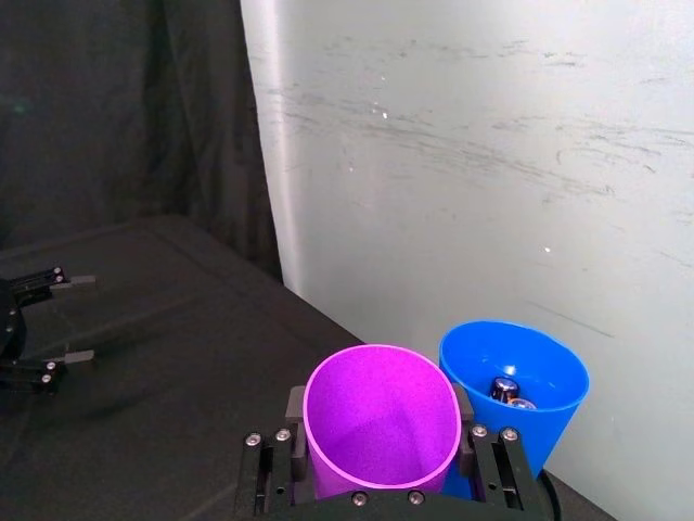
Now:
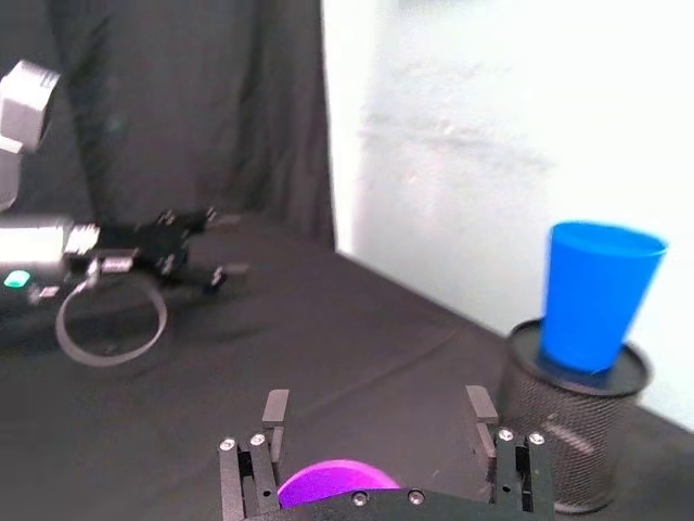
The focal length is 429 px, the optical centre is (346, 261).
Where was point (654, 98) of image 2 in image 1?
[604, 89]
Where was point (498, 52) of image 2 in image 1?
[434, 27]
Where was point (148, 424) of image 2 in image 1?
out of view
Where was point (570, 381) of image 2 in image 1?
out of view
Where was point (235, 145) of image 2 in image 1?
[146, 139]
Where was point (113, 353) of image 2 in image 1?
out of view
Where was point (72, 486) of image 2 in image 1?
out of view
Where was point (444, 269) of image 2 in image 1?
[389, 267]
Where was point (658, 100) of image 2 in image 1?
[609, 92]
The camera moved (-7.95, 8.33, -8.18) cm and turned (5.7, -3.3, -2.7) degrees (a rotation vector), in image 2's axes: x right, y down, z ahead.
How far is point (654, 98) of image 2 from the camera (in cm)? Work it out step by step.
Same point in image 1: (604, 89)
Lens distortion: small
With the camera's turn undone = (604, 89) rotated by (-5.7, 3.3, 2.7) degrees = (636, 144)
Shift in y = 144 - 98 = 46 px
Pixels from centre = 144 - 261 = -117 px
Depth = (focal length * move down - pixels from centre * move ahead) / shift = (429 * 8.33 - (-117) * (-8.18)) / 46 = (3573.57 - 957.06) / 46 = 2616.51 / 46 = 56.9 cm
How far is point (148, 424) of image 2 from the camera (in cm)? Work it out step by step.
Same point in image 1: out of view, so can't triangulate
Depth by eye: about 33.9 cm
